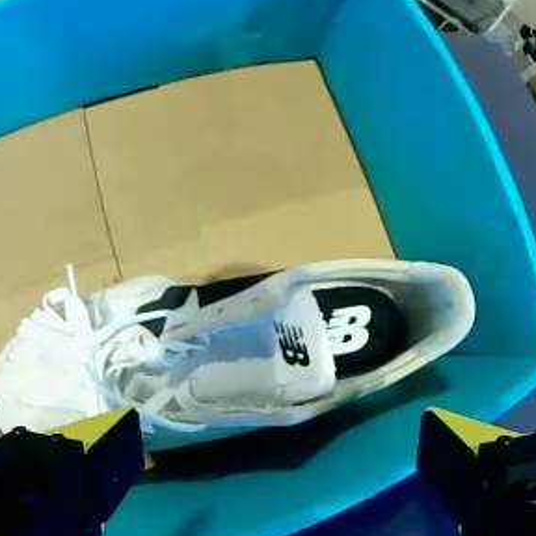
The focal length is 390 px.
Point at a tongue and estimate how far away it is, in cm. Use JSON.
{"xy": [270, 358], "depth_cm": 17.9}
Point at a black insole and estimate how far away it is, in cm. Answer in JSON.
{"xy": [365, 324], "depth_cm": 25.1}
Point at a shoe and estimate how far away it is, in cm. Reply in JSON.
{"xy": [226, 358], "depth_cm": 17.9}
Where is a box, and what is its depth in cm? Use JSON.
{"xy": [90, 36], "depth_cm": 20.2}
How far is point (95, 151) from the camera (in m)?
0.271
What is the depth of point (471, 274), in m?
0.238
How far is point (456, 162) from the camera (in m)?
0.221
